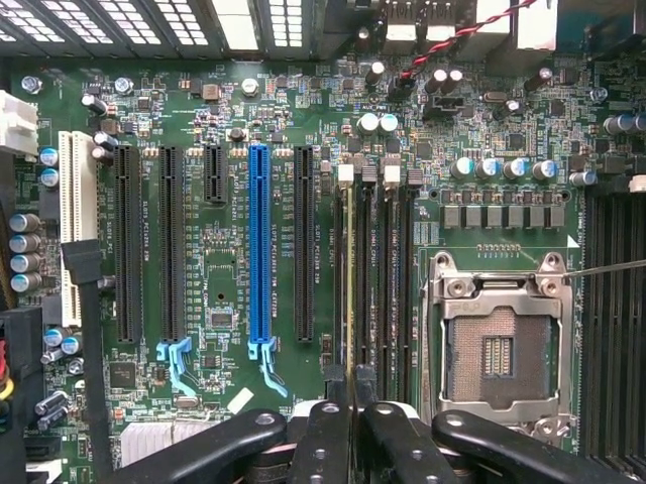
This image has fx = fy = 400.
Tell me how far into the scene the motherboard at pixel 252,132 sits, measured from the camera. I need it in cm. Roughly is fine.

19cm

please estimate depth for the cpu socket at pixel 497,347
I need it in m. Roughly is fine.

0.20m

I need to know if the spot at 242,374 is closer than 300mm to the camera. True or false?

true

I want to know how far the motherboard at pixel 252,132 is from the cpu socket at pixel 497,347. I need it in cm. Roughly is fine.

16cm

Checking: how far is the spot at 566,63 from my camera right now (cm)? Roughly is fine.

19cm

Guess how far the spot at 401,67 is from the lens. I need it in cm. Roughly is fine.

19cm

